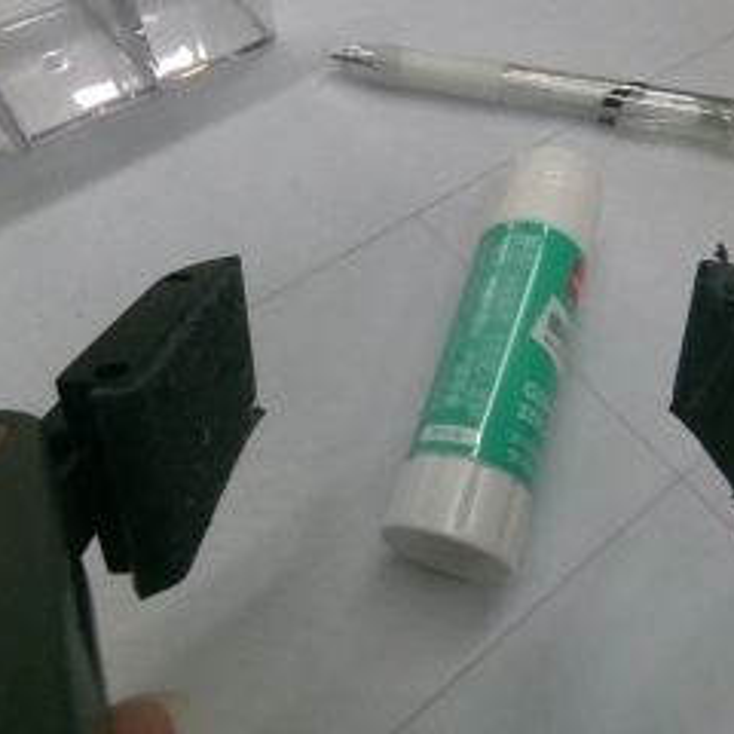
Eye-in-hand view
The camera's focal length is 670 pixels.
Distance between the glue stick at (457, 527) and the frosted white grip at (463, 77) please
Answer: about 13.8cm
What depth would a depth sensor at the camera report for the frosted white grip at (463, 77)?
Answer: about 19.4cm
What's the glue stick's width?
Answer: about 2.2cm
